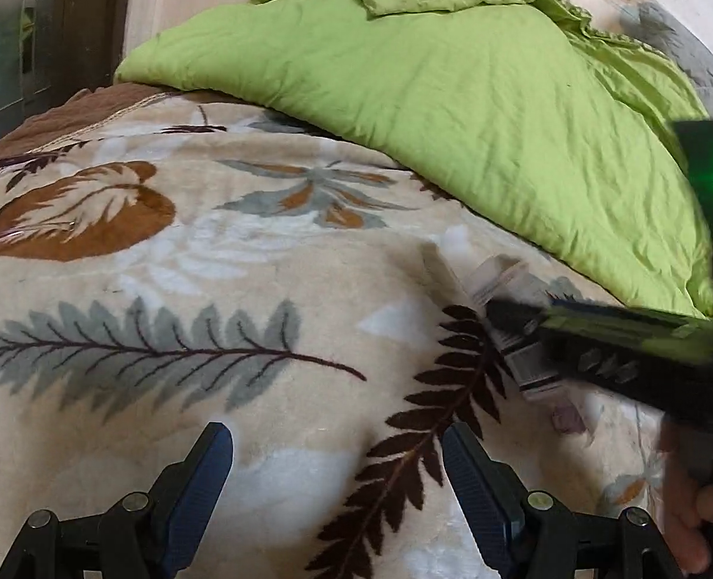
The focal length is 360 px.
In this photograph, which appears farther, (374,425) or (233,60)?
(233,60)

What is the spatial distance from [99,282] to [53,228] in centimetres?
7.0

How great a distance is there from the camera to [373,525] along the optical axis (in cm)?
11.9

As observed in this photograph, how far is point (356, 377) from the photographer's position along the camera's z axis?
0.529ft

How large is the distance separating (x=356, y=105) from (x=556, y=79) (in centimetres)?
29.6

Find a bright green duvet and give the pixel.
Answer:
(459, 89)

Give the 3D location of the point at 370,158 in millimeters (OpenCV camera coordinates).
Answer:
(15, -137, 360)

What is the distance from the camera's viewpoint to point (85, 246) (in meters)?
0.17

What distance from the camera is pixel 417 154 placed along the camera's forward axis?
14.30 inches

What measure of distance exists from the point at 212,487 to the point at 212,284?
121 mm

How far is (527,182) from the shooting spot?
1.174 feet

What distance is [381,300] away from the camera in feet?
0.63

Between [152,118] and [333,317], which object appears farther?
[152,118]

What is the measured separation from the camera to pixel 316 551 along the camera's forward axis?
0.10 meters

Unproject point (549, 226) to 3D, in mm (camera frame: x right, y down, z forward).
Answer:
(214, -76, 360)

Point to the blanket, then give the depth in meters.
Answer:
[223, 236], 0.217 meters

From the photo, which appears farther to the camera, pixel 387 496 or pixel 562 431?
pixel 562 431

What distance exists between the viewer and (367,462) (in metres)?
0.14

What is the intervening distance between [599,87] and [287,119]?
517 millimetres
